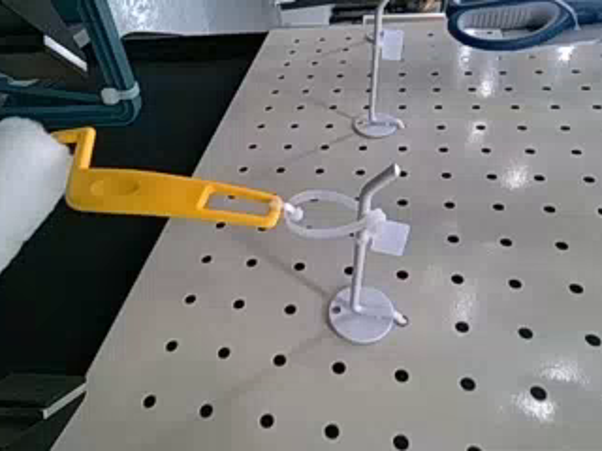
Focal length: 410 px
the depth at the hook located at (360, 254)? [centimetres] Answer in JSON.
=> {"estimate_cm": 17.0}
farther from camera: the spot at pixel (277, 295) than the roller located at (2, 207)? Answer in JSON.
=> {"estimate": true}
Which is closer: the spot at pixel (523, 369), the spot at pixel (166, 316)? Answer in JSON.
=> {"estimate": "spot at pixel (523, 369)"}
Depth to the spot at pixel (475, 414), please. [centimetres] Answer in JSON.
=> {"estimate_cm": 17.4}
